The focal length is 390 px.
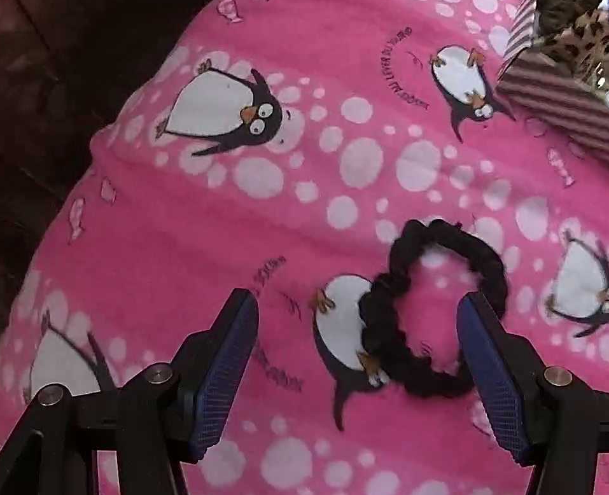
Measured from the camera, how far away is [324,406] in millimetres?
140

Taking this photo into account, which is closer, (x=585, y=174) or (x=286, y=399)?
(x=286, y=399)

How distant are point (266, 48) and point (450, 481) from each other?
0.690 ft

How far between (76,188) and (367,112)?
137 mm

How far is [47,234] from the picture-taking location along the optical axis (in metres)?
0.150

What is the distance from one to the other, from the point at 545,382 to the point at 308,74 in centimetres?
15.3

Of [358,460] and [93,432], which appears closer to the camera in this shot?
[93,432]

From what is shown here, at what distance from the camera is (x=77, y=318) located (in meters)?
0.134

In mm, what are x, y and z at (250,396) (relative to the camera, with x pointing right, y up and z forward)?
(-21, -56, 138)

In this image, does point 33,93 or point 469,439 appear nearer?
point 469,439

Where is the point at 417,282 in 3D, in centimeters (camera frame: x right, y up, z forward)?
(4.4, -1.4, 15.1)

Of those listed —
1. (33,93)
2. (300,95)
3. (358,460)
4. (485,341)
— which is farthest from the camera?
(33,93)

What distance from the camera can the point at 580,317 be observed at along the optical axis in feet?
0.507

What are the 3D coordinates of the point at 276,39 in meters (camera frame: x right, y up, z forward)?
(-0.016, 0.099, 0.170)

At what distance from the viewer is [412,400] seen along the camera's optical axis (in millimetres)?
142

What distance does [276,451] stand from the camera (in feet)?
0.443

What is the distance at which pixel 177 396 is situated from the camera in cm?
7.9

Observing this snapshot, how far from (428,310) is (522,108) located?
12.0 centimetres

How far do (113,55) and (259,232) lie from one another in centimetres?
24.6

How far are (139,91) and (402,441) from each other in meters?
0.197

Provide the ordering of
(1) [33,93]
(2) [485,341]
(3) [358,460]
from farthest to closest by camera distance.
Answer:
(1) [33,93], (3) [358,460], (2) [485,341]

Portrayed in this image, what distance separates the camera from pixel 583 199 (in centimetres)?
16.6

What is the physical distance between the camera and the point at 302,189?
6.04 inches
